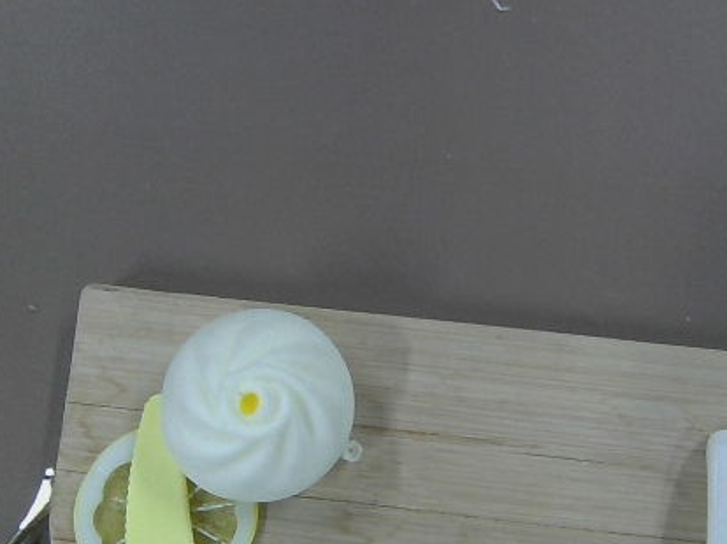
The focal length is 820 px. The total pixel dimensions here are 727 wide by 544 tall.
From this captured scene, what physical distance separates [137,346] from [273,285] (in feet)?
0.165

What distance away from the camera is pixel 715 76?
0.294 meters

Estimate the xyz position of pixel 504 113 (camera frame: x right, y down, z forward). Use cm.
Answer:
(5.1, -5.8, 29.8)

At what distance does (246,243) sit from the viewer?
0.297 meters

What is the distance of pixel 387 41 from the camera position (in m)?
0.305

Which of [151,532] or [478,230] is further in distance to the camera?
[478,230]

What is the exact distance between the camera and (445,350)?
271mm

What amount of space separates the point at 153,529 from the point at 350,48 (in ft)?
0.592

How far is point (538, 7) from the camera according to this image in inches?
11.92

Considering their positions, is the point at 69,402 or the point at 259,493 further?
the point at 69,402

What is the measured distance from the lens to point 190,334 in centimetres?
27.8

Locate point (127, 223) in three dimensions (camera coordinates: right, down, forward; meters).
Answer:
(-0.084, -0.017, 0.301)

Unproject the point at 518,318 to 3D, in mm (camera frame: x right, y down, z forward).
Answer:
(55, 16, 286)

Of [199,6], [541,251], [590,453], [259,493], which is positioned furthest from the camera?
[199,6]

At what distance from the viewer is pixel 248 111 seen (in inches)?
11.99

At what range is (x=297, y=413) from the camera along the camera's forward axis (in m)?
0.236

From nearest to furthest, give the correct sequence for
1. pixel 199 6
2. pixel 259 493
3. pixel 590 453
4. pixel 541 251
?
1. pixel 259 493
2. pixel 590 453
3. pixel 541 251
4. pixel 199 6

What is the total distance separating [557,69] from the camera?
11.76 inches

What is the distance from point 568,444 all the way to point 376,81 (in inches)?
5.76

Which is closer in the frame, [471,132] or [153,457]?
[153,457]

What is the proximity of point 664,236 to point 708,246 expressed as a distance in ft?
0.053

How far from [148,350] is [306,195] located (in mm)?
77

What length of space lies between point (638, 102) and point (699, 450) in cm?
12.6
